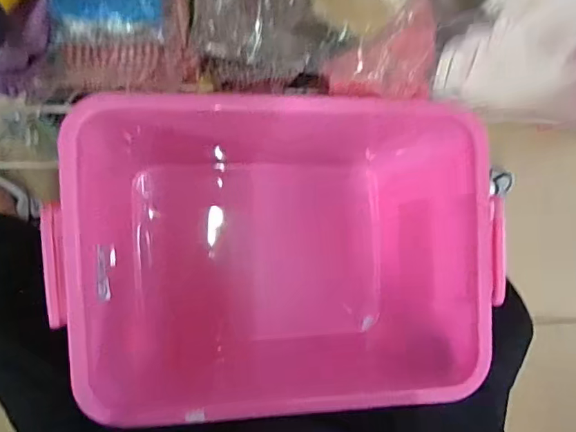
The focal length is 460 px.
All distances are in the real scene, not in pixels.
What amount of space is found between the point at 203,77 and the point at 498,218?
46.4 centimetres

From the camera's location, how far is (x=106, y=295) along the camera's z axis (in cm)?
61.9

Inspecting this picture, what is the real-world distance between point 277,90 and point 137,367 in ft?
1.551

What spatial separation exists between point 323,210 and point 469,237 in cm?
34.7

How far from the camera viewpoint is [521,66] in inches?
9.93

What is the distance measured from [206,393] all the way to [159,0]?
0.602m

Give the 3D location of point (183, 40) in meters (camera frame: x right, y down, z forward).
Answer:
(-0.152, -0.249, 0.682)

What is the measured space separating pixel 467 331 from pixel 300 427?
0.289m

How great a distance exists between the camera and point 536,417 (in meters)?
1.422

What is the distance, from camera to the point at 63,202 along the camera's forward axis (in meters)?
0.527

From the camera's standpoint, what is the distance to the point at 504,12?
283 millimetres

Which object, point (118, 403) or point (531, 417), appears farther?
point (531, 417)

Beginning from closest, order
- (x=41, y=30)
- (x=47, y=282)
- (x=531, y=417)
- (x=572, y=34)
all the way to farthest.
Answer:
(x=572, y=34), (x=47, y=282), (x=41, y=30), (x=531, y=417)

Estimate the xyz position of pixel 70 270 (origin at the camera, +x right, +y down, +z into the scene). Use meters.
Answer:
(-0.255, 0.065, 0.526)

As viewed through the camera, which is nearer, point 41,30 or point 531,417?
point 41,30

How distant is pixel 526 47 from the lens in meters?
0.259

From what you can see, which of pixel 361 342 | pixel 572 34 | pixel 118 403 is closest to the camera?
pixel 572 34

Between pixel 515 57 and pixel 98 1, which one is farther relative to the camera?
pixel 98 1

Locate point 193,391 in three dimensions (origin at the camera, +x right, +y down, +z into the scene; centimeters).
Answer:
(-15.9, 29.4, 73.8)

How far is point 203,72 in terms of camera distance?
2.317ft

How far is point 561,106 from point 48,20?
25.93 inches

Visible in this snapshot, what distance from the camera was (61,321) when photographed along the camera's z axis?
526mm

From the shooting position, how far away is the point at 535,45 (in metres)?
0.258
